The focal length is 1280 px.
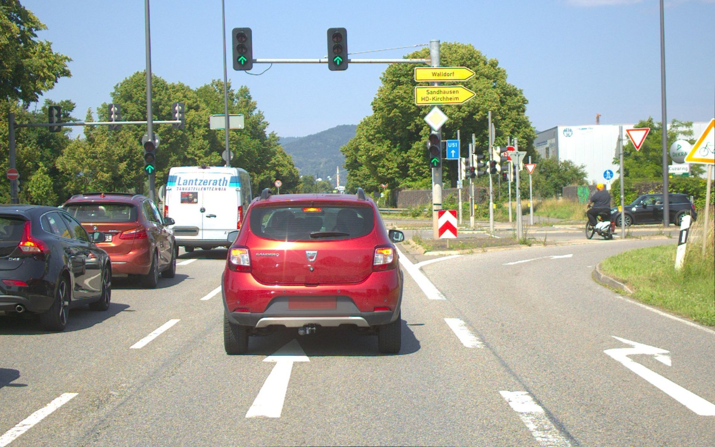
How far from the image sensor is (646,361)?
38.5 feet

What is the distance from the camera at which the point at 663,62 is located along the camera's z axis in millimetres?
42054

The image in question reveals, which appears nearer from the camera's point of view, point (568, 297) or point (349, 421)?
point (349, 421)

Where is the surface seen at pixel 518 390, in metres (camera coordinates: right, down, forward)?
(1.29, 1.35, 10.09)

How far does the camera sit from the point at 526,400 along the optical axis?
956 cm

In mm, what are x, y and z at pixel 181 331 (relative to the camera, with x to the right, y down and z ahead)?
(-1983, 1273, 14560)

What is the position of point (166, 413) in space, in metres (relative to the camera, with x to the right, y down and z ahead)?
(-1.35, 1.38, 9.12)

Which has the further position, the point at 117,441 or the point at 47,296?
the point at 47,296

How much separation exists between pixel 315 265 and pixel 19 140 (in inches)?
2656

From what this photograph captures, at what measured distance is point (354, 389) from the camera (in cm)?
1014

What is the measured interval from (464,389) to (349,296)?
6.45 ft

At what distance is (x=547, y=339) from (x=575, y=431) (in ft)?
17.5

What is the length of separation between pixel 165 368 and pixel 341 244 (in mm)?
1965

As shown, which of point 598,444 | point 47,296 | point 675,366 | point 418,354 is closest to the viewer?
point 598,444

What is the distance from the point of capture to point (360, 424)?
335 inches

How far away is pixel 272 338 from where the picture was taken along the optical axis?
12.3 m

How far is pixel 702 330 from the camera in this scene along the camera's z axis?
14442mm

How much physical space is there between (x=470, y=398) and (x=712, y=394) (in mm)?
1875

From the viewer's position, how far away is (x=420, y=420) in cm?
885

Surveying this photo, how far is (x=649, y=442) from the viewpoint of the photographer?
7.96 metres

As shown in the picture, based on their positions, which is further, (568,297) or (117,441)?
(568,297)

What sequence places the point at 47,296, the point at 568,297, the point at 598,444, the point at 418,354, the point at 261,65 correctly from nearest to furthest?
1. the point at 598,444
2. the point at 418,354
3. the point at 47,296
4. the point at 568,297
5. the point at 261,65

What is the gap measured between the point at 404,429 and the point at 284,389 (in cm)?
192
